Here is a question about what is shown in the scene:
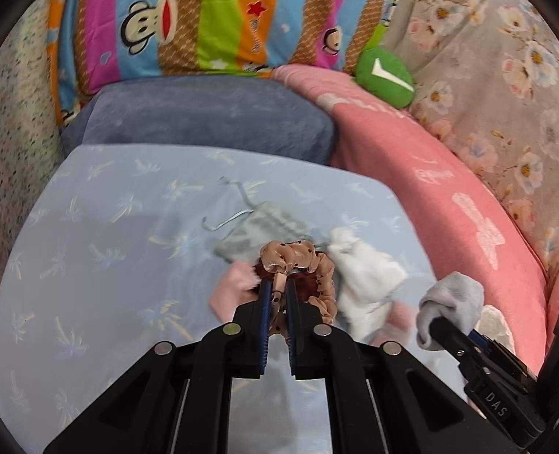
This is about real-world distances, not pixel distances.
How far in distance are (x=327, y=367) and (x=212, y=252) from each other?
0.641 feet

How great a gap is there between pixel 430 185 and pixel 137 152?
0.60 meters

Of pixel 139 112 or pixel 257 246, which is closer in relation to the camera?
pixel 257 246

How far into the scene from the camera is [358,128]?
1.841 feet

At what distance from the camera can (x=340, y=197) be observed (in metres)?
0.36

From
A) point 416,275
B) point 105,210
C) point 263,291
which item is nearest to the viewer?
point 263,291

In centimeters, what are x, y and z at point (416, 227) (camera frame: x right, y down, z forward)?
(32.3, 0.1, 45.9)

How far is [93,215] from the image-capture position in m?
0.22

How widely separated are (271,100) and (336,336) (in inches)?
27.17

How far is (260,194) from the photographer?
0.31m

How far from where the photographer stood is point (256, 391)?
0.521 feet

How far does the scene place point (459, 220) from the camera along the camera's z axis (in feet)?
1.24

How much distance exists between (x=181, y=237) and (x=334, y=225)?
8.06 inches

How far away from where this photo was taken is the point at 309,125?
0.60 m

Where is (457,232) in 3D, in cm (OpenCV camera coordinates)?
(38.4, 1.2, 37.1)

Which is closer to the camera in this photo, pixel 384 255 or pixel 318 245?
pixel 384 255

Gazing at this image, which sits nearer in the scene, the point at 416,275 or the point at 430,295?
the point at 430,295

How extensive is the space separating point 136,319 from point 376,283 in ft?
0.79

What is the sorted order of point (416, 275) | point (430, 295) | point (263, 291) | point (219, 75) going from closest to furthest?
1. point (263, 291)
2. point (430, 295)
3. point (416, 275)
4. point (219, 75)

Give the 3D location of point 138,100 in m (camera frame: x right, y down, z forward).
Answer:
(-0.355, -0.321, 0.416)

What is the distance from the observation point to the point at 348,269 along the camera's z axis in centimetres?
22.4

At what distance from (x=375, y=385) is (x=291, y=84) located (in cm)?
90.1

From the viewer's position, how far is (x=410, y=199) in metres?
0.46
